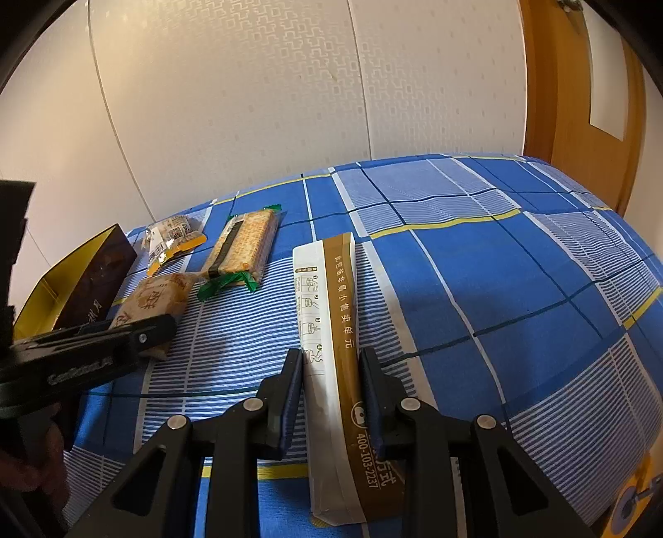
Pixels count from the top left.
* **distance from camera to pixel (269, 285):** 0.184 meters
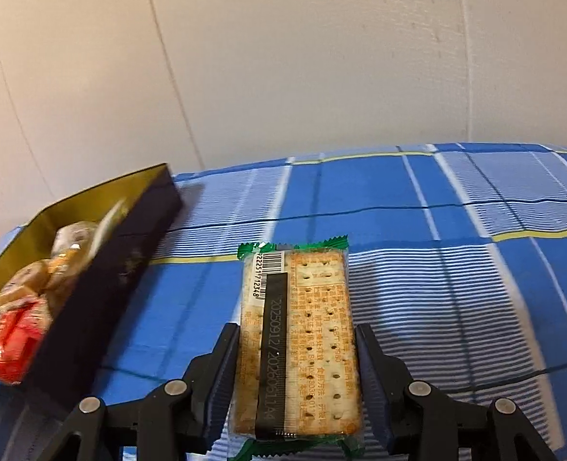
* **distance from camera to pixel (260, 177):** 0.318 meters
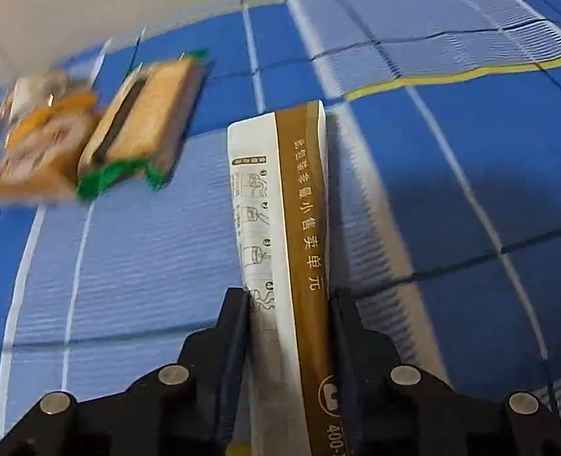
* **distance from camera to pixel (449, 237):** 0.140 meters
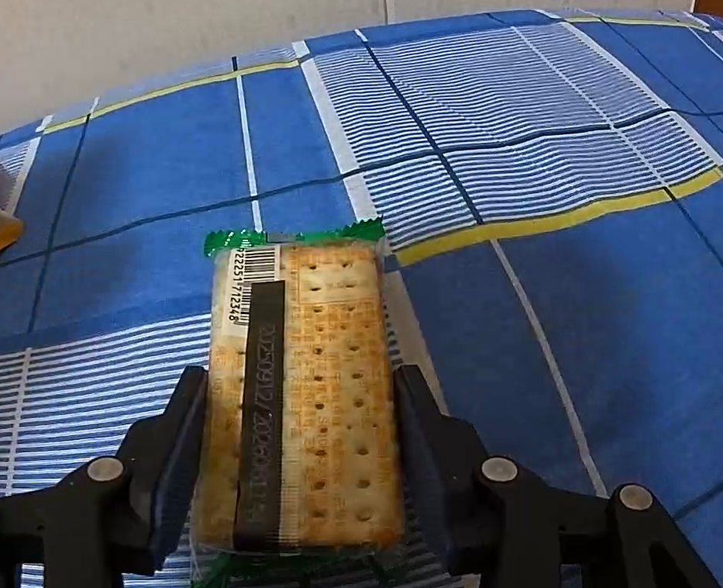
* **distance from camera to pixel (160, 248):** 0.173 meters
